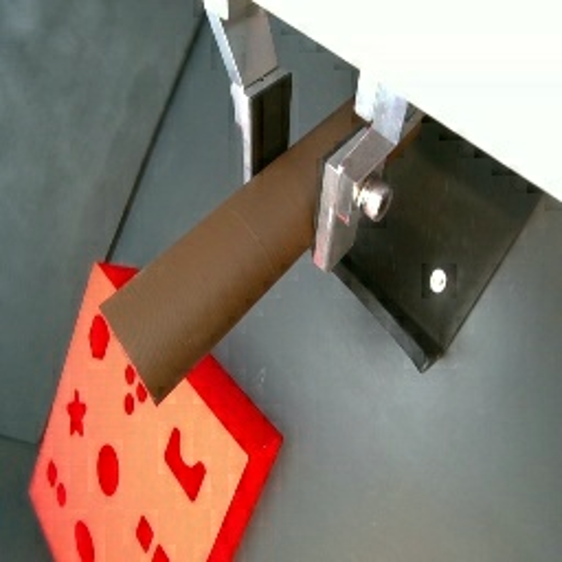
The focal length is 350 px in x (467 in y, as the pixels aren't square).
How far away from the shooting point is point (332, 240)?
0.438ft

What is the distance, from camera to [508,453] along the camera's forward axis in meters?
0.203

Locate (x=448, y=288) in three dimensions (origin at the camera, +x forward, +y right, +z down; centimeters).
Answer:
(21.8, 11.1, 0.2)

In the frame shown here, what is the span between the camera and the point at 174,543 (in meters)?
0.271

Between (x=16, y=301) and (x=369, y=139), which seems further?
(x=16, y=301)

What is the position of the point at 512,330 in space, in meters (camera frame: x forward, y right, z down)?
(0.205, 0.143, 0.021)

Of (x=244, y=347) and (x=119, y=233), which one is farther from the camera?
(x=119, y=233)

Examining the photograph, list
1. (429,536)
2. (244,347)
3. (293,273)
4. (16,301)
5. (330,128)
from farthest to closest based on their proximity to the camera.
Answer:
1. (16,301)
2. (244,347)
3. (293,273)
4. (429,536)
5. (330,128)

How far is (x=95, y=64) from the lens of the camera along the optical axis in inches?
13.77

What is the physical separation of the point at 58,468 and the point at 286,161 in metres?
0.373

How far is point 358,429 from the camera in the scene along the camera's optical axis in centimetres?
25.0

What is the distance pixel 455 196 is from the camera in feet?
0.718

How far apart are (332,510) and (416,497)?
0.062m

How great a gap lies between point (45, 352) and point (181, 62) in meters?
0.321

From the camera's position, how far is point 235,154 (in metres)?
0.326

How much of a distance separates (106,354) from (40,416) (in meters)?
0.224

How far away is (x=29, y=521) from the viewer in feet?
1.379

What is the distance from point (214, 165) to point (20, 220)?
234mm

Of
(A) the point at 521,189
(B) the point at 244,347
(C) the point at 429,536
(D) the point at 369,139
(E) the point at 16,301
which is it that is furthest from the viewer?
(E) the point at 16,301

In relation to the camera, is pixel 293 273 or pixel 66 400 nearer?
pixel 293 273

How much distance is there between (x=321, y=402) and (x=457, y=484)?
98 mm

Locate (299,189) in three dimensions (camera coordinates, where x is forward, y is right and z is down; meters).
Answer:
(0.145, 0.011, -0.030)

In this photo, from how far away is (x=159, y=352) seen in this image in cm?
11.2
